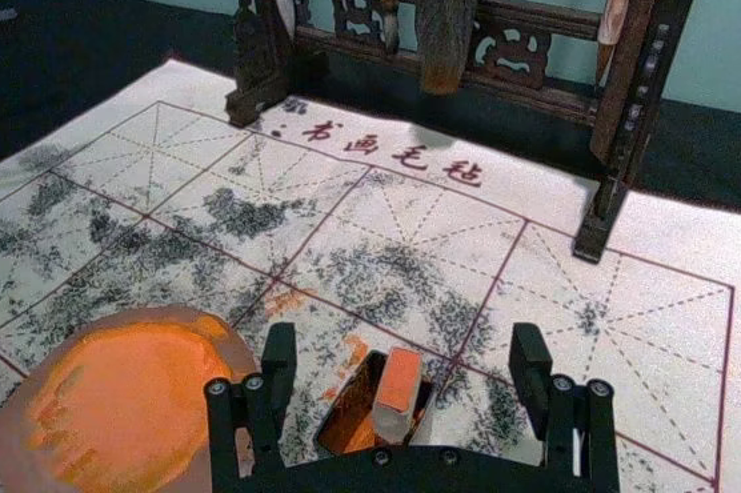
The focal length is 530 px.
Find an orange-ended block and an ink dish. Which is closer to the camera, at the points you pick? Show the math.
Orange-ended block: pixel (397, 381), depth ≈ 14.2 cm
Ink dish: pixel (123, 401), depth ≈ 20.6 cm
Depths: 14.2 < 20.6
Closer: orange-ended block
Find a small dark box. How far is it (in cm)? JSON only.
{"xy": [341, 424], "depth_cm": 18.0}
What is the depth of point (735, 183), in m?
0.302
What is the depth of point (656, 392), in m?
0.211
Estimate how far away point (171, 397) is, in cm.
20.5
